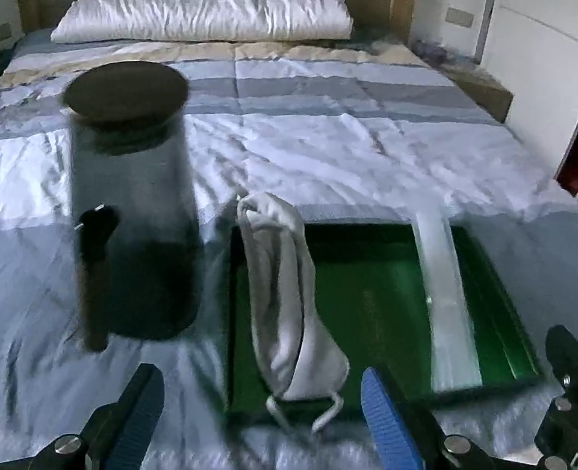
[INFO] the dark stick at (95,280) vs the white pillow at (203,12) farther: the white pillow
[INFO] depth of the long pale folded strip at (447,298): 13.7 inches
[INFO] farther from viewpoint pixel (151,37) vs the green tray at (384,292): pixel (151,37)
